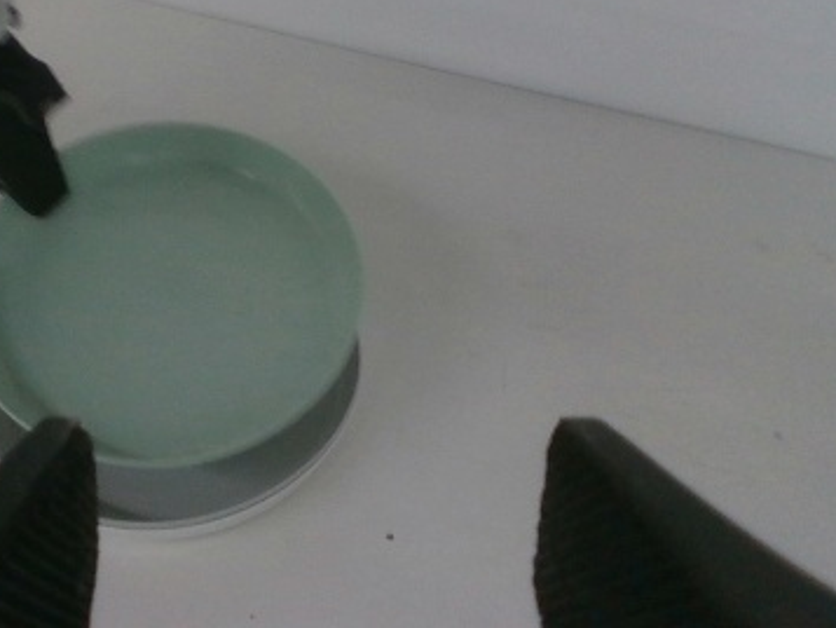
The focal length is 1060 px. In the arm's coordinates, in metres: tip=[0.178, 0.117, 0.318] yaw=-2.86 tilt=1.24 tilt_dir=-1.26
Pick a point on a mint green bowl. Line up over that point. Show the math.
Mint green bowl: at (162, 301)
Spot straight below the gripper: below the picture
Error right in the picture ≈ -0.083 m
Error up in the picture ≈ 0.304 m
Picture right, in the arm's axes = (cos(yaw), sin(yaw)) = (cos(-2.86), sin(-2.86)) = (-0.961, -0.278)
Picture up, in the arm's axes = (-sin(yaw), cos(yaw)) = (0.278, -0.961)
Move = error right × picture right + error up × picture up = -0.083 × (-0.961, -0.278) + 0.304 × (0.278, -0.961) = (0.164, -0.269) m
New position = tip + move = (0.178, 0.117) + (0.164, -0.269) = (0.342, -0.152) m
Distance to move = √(0.164² + (-0.269)²) = 0.315 m
Lined up before moving (within 0.02 m)? 0.315 ≥ 0.02, so no
